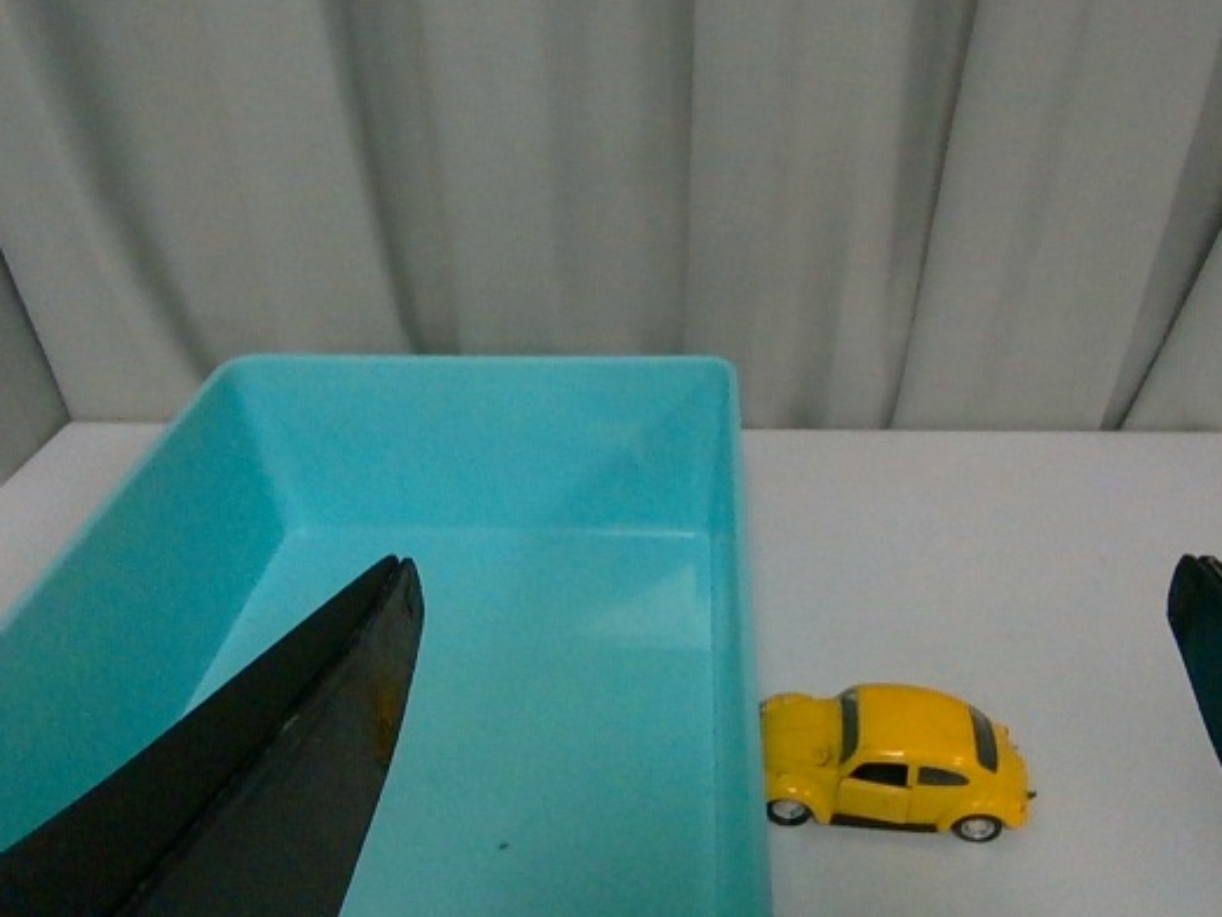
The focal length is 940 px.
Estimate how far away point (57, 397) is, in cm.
56.5
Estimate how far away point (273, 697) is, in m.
0.076
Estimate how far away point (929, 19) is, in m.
0.438
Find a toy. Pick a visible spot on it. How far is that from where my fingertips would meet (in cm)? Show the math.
Where the fingertips would meet: at (780, 565), depth ≈ 10.2 cm
Toy: at (899, 758), depth ≈ 33.5 cm
Ahead = object depth - fingertip depth = 33.5 - 10.2 = 23.3 cm
Right of the fingertips ≈ 6.4 cm
Down from the fingertips ≈ 11.9 cm
Distance = √(ahead² + right² + down²) = √(23.3² + 6.4² + 11.9²) = 26.9 cm
